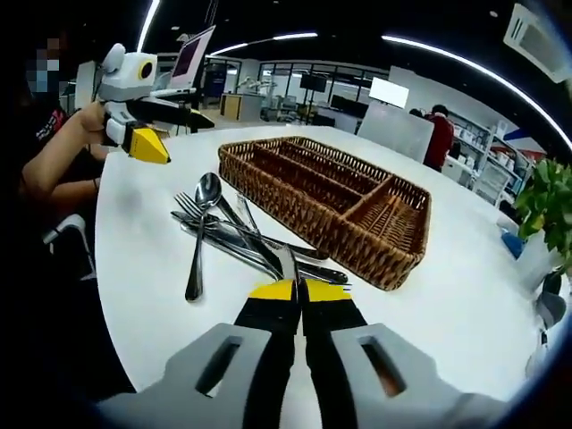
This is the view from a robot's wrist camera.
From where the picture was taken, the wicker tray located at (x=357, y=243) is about 18.5 centimeters away.
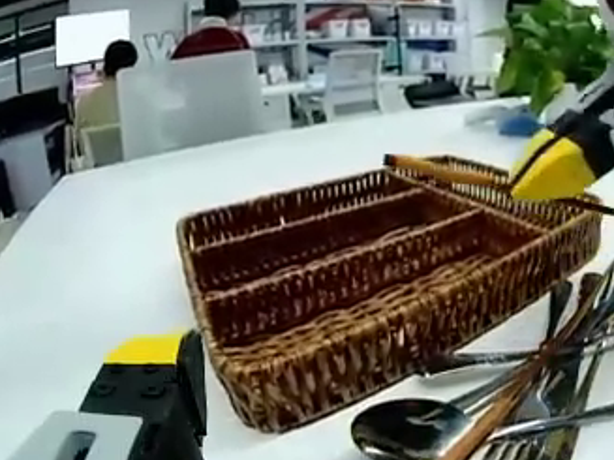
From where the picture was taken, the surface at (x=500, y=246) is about 31.6 centimeters away.
